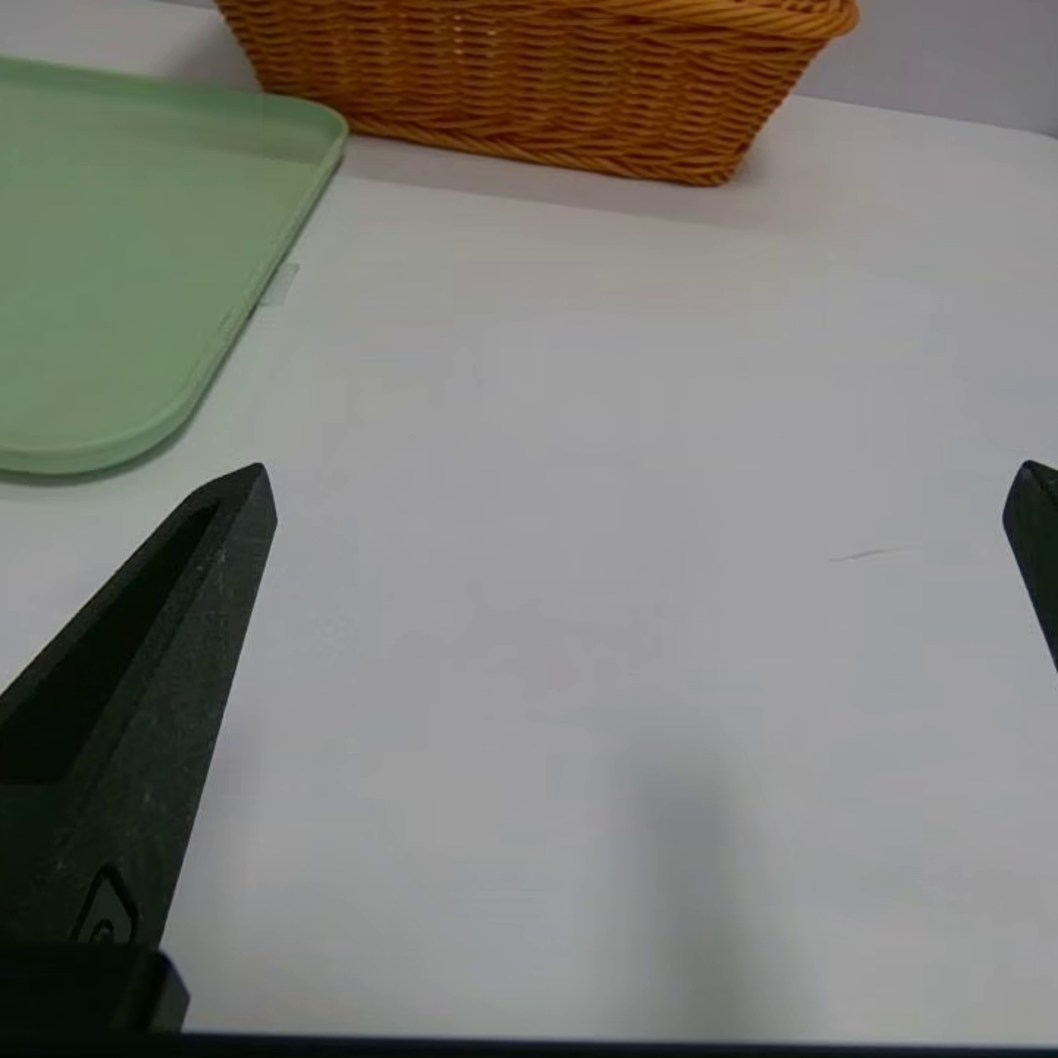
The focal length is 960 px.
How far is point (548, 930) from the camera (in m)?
0.183
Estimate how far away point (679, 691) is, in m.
0.229
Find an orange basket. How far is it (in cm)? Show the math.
Position in the image: (614, 85)
Opposite edges: (269, 92), (788, 92)
Size in pixels = 788 − 269 = 519 px
True size ≈ 23.5 cm
Depth = focal length × true size ÷ size in pixels = 960 × 23.5 ÷ 519 = 43.5 cm
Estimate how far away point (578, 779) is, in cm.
20.8
